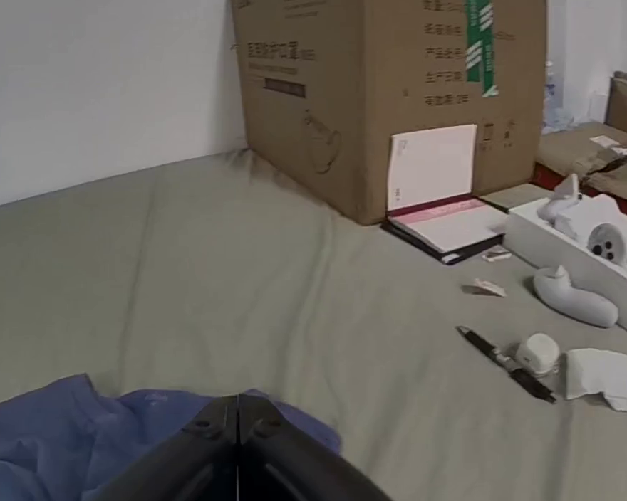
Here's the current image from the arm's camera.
Give the depth of the spot at pixel <289, 208> relative to the camera. Round it. -> 77 centimetres
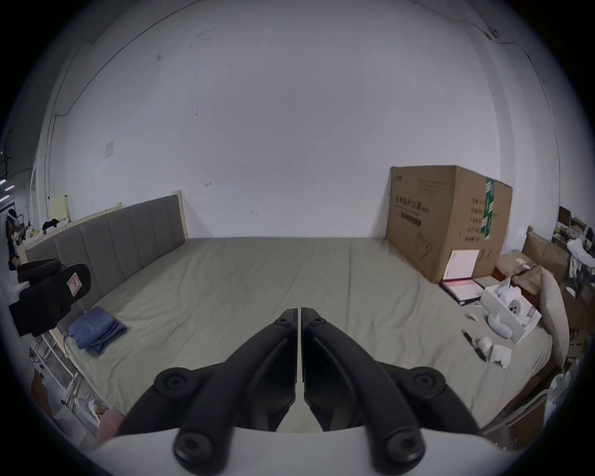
Give the depth of the spot at pixel <281, 235> relative to the camera. Round it. -> 121 centimetres
